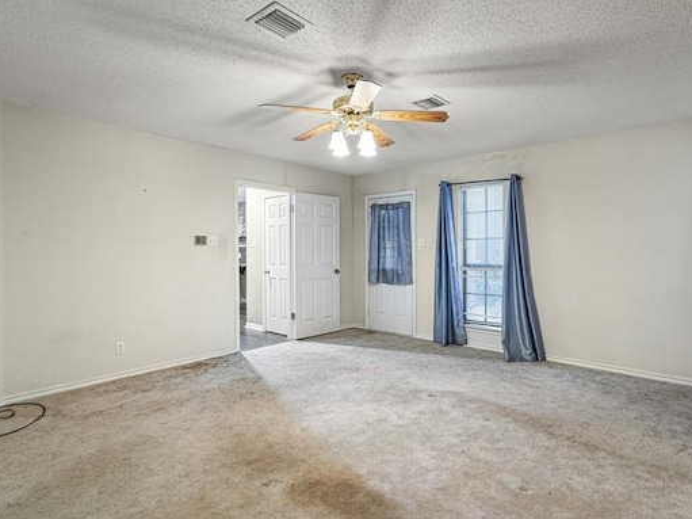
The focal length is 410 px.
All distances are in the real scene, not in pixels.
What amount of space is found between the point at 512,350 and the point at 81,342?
4.44 meters

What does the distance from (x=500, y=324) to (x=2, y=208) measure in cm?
521

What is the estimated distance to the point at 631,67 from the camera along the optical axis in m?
2.61

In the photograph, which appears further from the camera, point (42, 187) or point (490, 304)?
point (490, 304)

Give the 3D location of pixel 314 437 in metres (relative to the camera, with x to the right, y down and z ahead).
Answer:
(-0.21, 1.20, 2.78)

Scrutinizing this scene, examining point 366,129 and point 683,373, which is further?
point 683,373

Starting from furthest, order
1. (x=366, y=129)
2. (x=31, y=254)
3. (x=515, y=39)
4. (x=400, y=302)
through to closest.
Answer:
(x=400, y=302), (x=31, y=254), (x=366, y=129), (x=515, y=39)

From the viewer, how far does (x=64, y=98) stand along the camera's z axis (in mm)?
3336

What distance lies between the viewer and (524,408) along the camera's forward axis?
3191 mm

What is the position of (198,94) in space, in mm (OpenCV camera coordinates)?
(-1148, -1293, 3214)

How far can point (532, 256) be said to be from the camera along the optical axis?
4682 mm

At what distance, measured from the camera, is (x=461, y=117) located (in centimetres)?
366

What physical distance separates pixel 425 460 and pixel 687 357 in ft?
9.88

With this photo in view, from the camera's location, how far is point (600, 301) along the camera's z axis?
4.21 metres

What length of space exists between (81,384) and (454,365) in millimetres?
3672

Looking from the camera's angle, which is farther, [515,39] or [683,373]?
[683,373]

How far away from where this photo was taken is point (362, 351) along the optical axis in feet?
16.6

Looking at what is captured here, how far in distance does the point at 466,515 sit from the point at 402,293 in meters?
4.19

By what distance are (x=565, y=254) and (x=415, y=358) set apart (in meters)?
2.07

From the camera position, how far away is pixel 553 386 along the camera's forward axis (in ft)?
12.1

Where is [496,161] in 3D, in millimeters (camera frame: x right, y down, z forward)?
(1881, -1217, 4967)

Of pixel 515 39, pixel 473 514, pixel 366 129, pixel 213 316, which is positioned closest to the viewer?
pixel 473 514

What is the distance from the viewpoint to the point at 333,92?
3.13m
